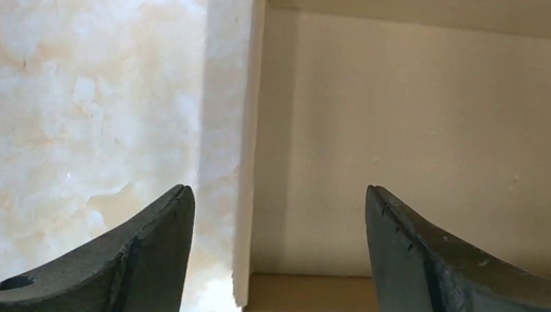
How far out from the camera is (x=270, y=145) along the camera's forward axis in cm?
30.4

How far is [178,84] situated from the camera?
29.6 centimetres

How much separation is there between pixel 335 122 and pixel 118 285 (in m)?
0.240

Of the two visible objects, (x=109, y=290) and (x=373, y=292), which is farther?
(x=373, y=292)

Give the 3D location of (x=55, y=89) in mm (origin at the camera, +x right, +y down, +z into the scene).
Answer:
(-140, -43, 288)

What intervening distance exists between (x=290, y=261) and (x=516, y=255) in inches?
6.51

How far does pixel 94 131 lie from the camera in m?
0.292

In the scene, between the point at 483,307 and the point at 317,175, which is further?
the point at 317,175

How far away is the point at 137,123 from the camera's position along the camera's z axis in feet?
0.966

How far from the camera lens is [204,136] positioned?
0.300 m

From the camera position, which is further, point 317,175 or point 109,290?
point 317,175

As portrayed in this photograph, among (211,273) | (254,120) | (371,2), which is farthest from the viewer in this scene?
(211,273)

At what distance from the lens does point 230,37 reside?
298mm

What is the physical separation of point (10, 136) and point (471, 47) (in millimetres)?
314

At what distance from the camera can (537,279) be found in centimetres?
8.0

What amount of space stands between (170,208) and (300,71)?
201mm

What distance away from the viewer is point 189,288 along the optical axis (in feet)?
0.998

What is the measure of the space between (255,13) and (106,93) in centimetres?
11.3

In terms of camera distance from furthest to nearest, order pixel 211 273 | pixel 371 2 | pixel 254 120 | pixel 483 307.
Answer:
pixel 211 273 > pixel 371 2 > pixel 254 120 > pixel 483 307

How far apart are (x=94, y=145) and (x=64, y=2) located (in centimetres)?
9.3

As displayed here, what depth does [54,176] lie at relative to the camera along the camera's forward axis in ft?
0.953

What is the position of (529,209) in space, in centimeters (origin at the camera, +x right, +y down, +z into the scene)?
(18.4, 3.8, 32.8)

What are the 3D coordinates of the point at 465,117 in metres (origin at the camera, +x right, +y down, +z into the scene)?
(0.134, -0.027, 0.318)
